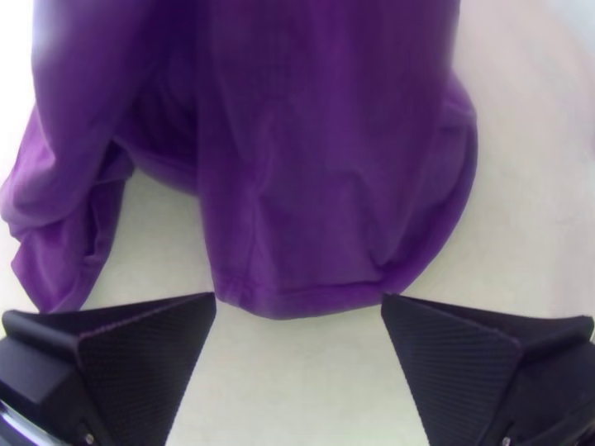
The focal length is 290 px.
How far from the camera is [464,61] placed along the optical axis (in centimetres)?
18.6

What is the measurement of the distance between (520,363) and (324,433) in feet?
0.533

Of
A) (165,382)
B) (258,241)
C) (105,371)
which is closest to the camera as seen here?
(105,371)

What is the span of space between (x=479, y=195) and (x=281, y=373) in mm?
180

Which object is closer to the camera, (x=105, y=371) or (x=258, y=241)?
(x=105, y=371)

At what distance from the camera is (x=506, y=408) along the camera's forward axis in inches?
1.51

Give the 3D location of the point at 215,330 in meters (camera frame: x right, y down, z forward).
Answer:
(-0.050, 0.065, 0.158)

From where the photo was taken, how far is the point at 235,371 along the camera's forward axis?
15.5cm

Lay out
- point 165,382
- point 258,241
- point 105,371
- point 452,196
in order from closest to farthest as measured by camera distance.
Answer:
point 105,371
point 165,382
point 258,241
point 452,196

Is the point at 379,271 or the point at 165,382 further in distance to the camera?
the point at 379,271

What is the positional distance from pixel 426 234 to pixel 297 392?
0.129 meters

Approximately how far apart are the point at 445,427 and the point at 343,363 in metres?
0.102

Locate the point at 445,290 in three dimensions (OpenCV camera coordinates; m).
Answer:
(0.097, 0.044, 0.165)

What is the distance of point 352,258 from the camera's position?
15.5 cm

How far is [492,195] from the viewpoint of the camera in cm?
17.4

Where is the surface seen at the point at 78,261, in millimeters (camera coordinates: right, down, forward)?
(-147, 25, 148)

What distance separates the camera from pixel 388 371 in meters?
0.158

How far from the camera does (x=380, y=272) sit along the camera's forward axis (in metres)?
0.162

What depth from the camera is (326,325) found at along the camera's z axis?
16.1 centimetres

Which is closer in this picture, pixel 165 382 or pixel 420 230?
pixel 165 382

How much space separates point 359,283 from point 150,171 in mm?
144

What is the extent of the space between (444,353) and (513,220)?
0.550 feet

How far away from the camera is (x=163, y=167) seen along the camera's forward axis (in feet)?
0.513
